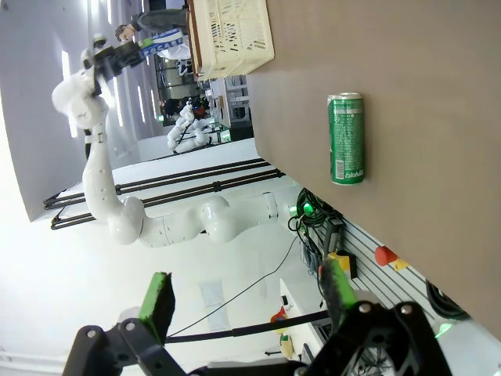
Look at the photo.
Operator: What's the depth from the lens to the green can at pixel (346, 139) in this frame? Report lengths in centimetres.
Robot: 39.4 cm.
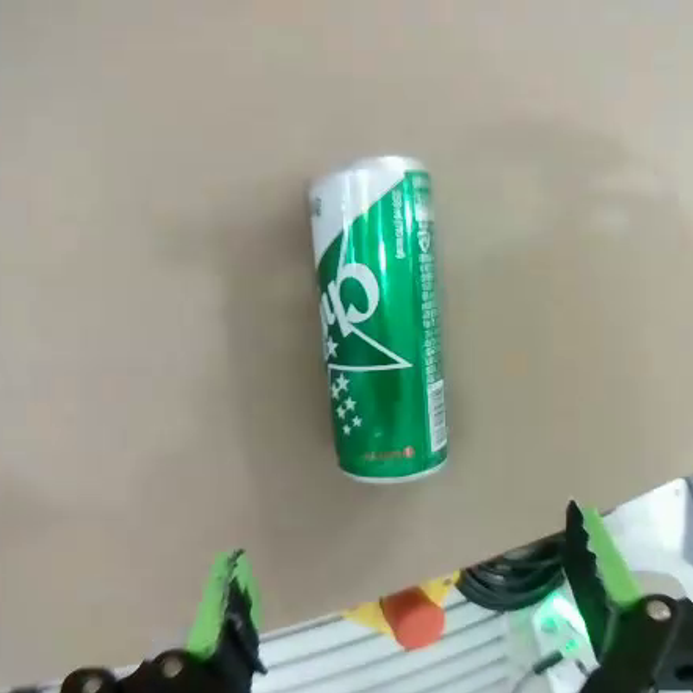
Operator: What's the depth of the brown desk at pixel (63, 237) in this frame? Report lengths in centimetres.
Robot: 21.5 cm.
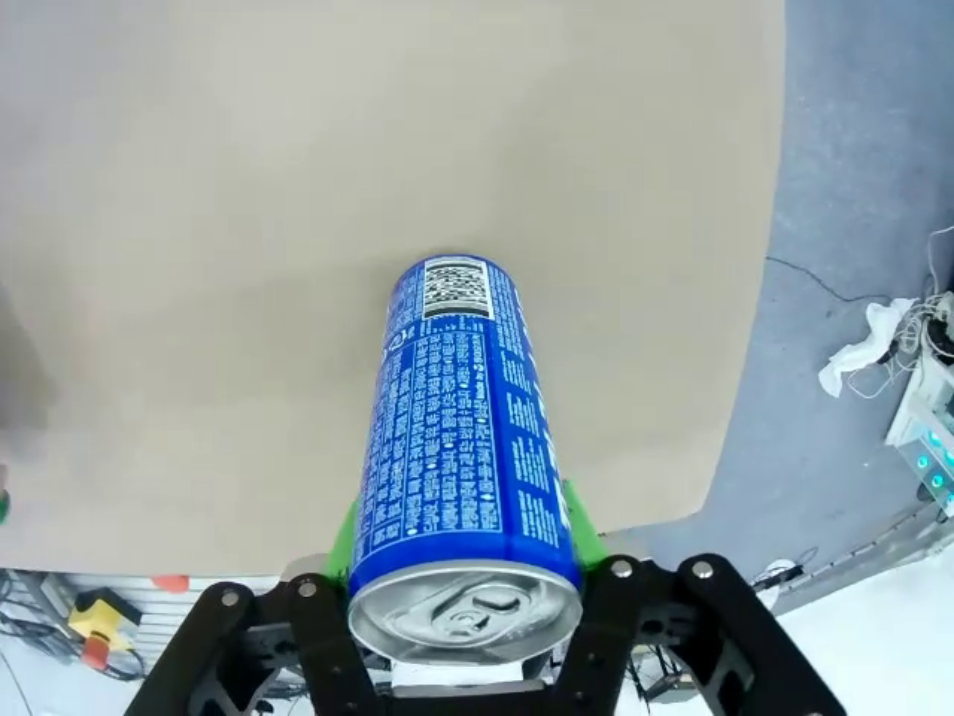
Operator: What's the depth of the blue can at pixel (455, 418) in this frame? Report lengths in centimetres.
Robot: 14.6 cm.
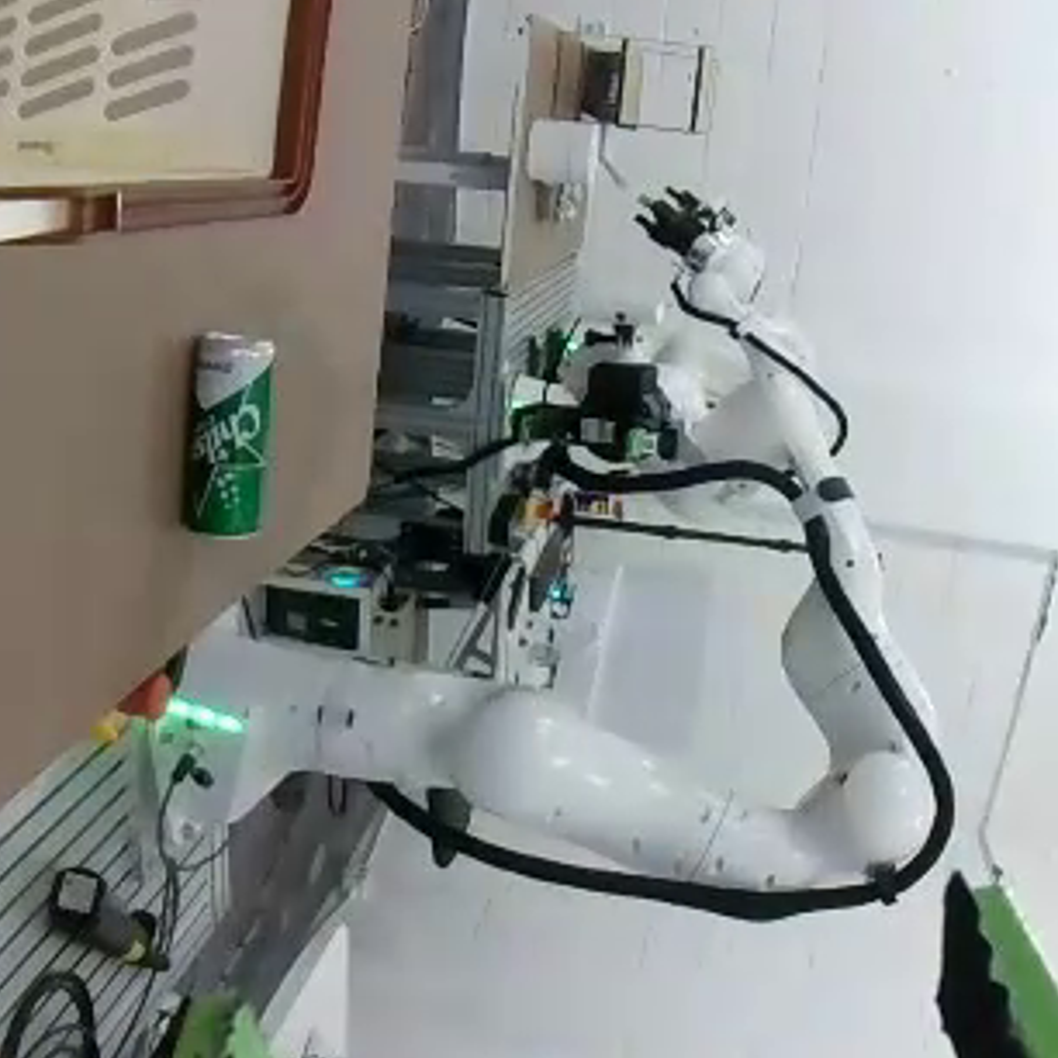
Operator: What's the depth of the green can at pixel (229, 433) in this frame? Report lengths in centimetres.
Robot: 80.1 cm.
